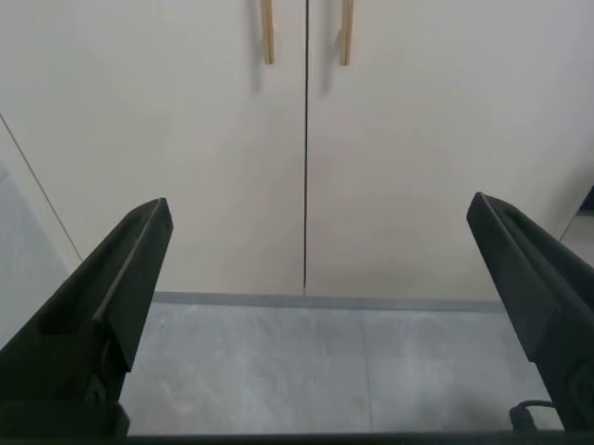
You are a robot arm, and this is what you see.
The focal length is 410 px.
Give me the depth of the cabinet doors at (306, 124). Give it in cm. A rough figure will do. Looks like 49 centimetres.
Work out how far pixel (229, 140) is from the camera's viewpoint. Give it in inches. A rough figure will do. Roughly 20 inches.
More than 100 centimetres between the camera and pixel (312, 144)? no
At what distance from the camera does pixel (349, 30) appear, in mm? 388 millimetres from the camera.
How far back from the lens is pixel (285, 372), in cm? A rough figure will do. The depth is 72 centimetres.
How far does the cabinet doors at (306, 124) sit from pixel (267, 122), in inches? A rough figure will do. Somewhere around 2 inches.
